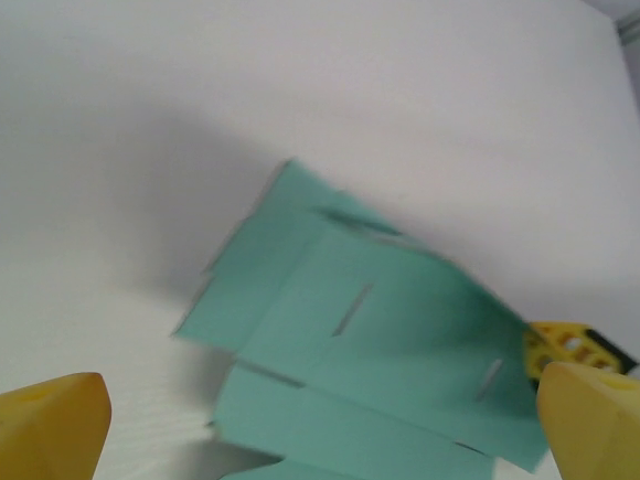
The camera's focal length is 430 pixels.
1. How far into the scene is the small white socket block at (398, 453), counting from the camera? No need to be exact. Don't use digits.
Not in this picture.
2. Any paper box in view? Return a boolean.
True
